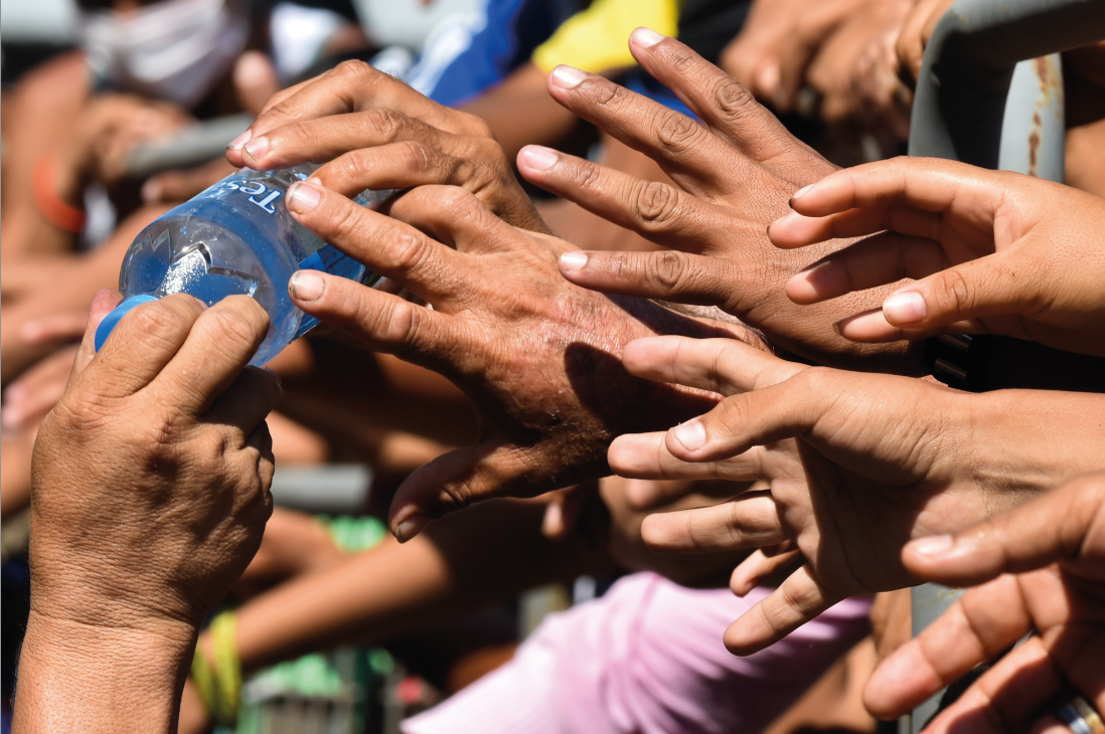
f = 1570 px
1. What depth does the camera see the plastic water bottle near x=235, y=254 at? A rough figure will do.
73 cm.
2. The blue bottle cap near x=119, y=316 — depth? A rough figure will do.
65 cm.
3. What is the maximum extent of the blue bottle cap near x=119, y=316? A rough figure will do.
3 cm.
